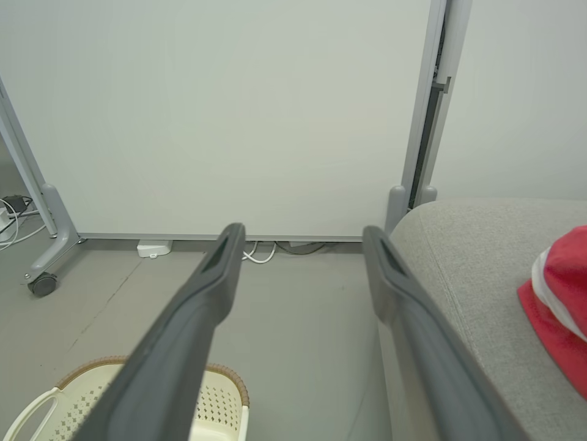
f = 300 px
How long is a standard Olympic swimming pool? A standard Olympic swimming pool is 50 metres long.
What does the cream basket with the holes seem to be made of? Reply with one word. Plastic
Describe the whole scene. A gripper with two grey fingers points toward a large white board on a wheeled frame, standing on a grey floor. A cream basket sits at the lower left, and a grey padded piece of furniture with something red and white on it is on the right. Some cables and a white plug-like box lie on the floor near the board.
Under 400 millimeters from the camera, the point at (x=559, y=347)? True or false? True.
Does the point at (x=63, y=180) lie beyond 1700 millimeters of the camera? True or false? False.
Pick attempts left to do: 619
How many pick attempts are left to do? There are 619 pick attempts left to do.
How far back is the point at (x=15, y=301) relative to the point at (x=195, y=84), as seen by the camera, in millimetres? Approximately 132 millimeters.
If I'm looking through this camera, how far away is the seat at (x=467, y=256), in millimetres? Approximately 349 millimeters.
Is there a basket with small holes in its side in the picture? Yes, there is a cream basket with small holes in it.
